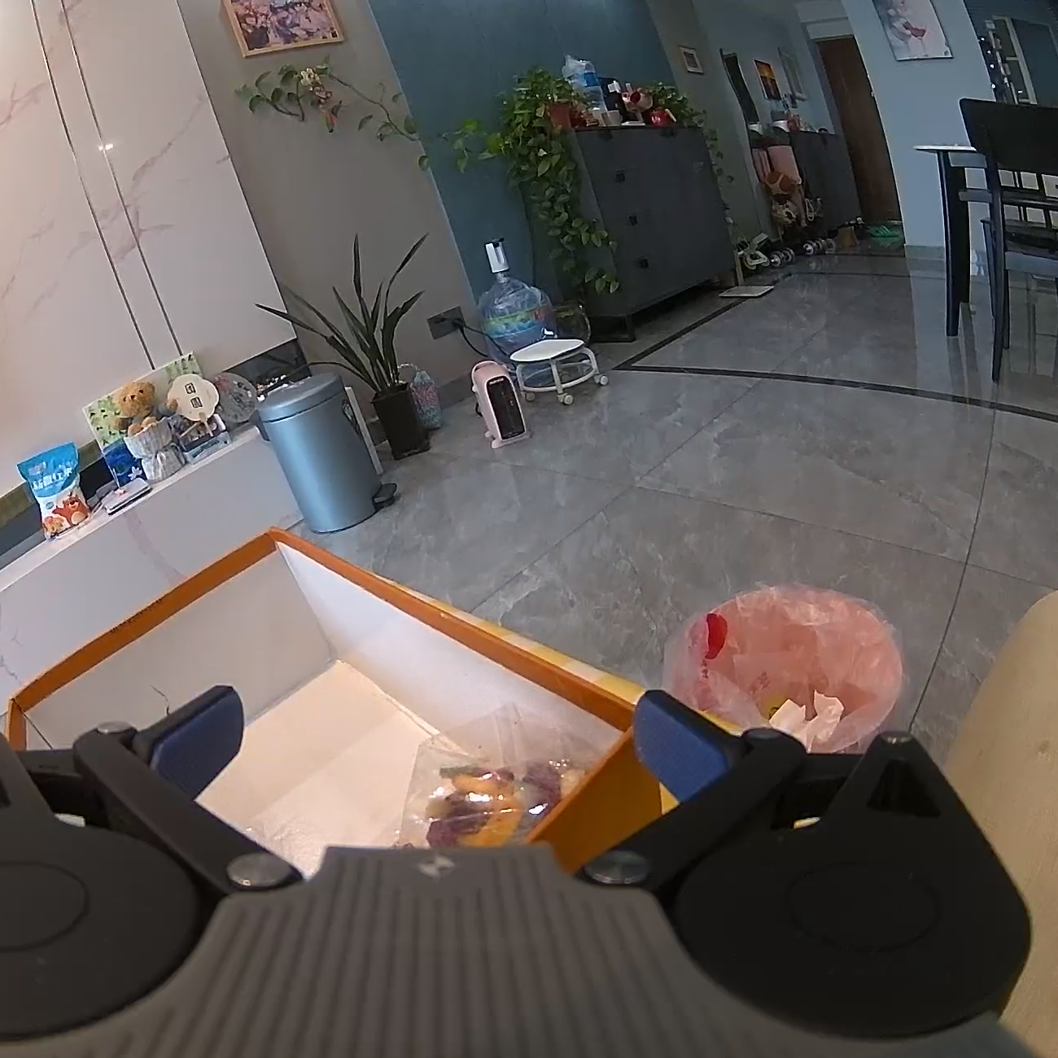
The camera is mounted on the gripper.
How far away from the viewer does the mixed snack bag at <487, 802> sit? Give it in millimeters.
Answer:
200 millimeters.
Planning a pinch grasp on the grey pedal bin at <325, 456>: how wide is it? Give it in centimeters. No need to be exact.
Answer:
25 centimeters.
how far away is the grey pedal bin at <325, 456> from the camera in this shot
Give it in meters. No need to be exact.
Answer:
1.55 meters.
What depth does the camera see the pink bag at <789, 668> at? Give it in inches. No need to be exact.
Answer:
22 inches.
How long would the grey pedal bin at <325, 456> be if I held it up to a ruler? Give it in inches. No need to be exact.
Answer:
16 inches.
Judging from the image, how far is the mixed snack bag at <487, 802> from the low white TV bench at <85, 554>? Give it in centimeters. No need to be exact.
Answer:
153 centimeters.
